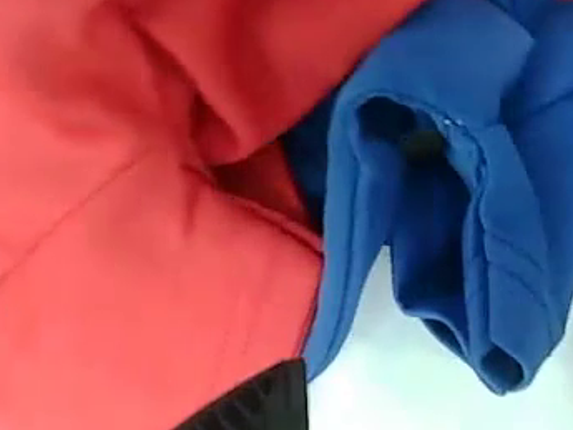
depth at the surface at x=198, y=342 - 17.7 cm
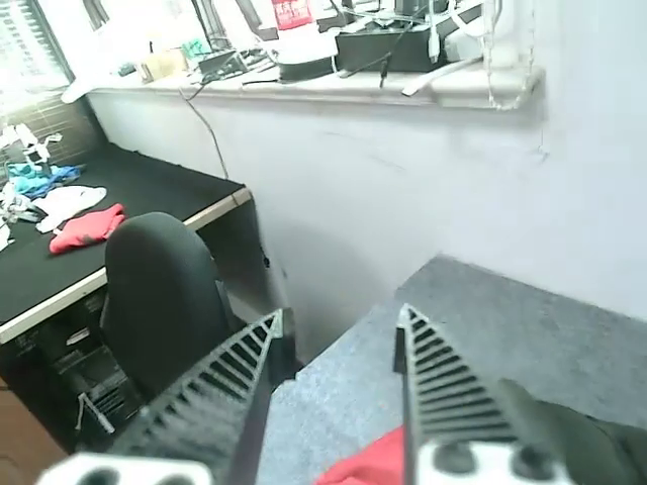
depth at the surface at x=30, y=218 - 136.7 cm
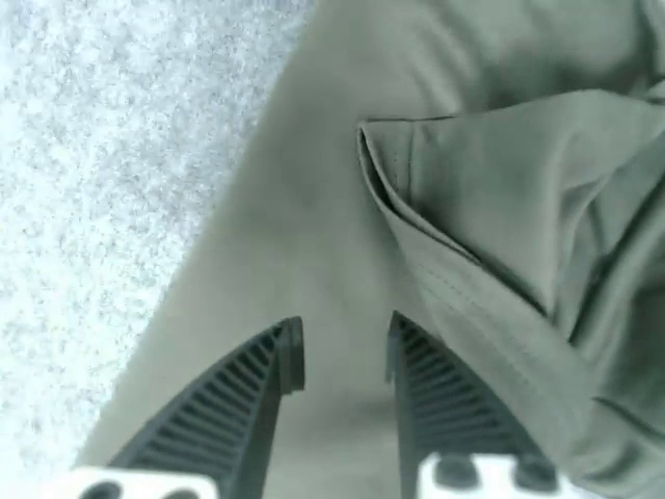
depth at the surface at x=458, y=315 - 14.3 cm
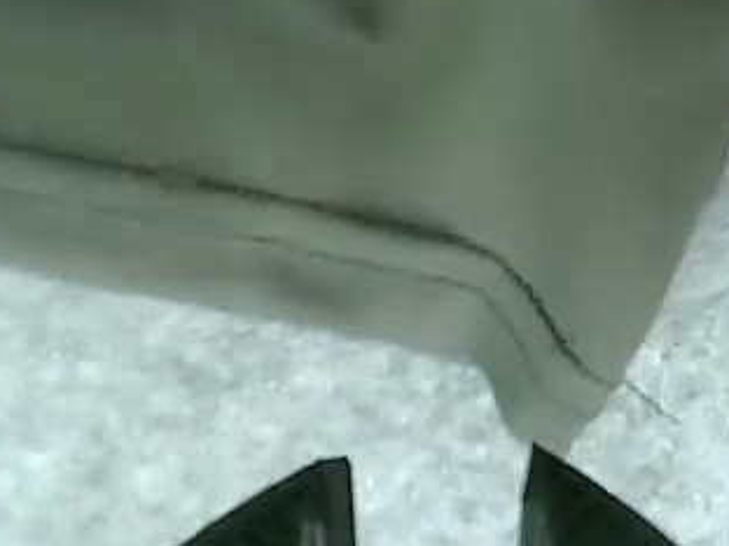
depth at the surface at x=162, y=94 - 15.9 cm
